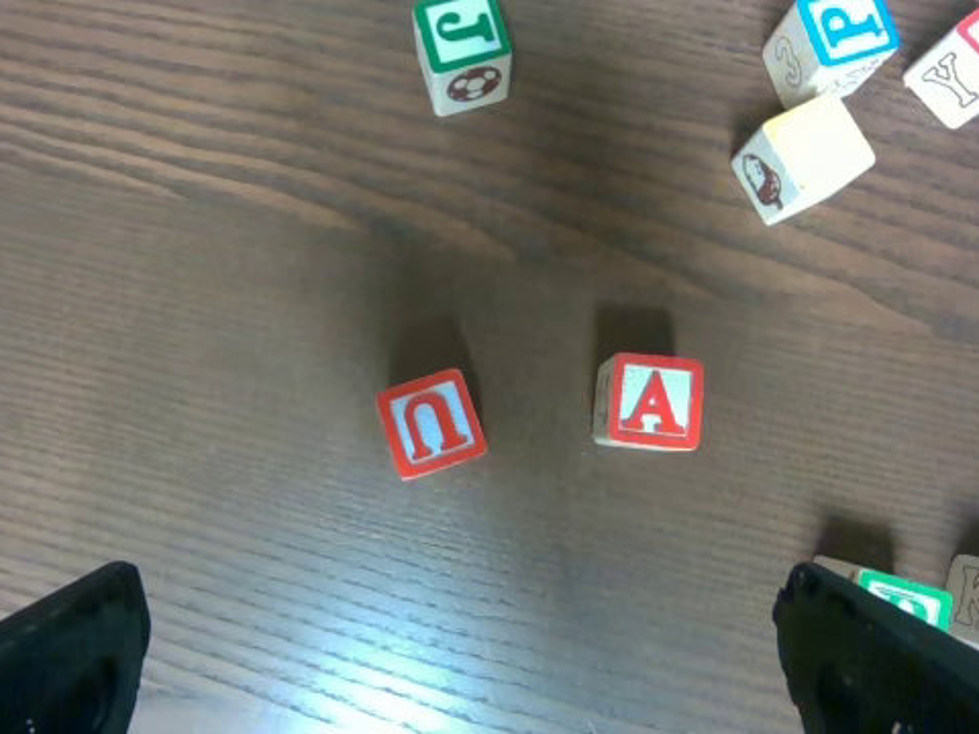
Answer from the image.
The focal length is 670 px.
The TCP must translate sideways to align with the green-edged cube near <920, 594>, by 149 millimeters right.
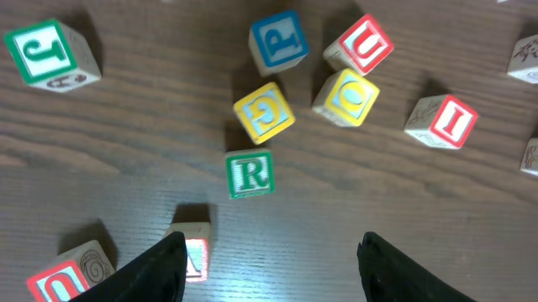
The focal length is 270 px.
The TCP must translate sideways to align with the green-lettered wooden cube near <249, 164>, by 13 millimeters left.
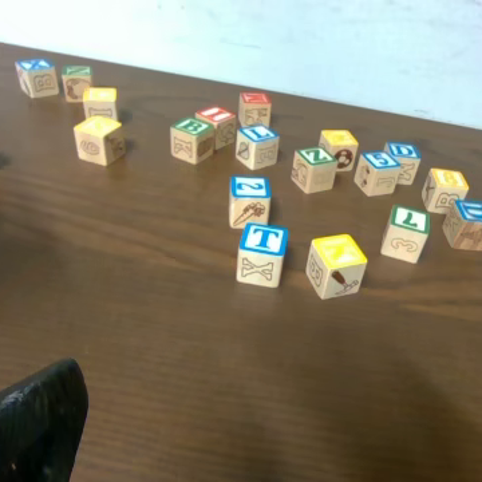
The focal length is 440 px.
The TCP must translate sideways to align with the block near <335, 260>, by 22 millimeters right.
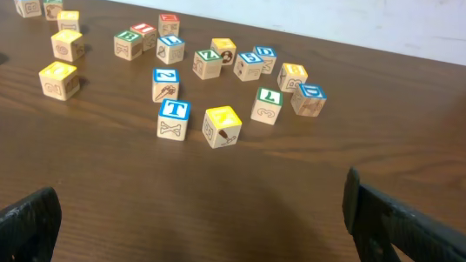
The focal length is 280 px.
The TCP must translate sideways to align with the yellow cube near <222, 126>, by 22 millimeters right.
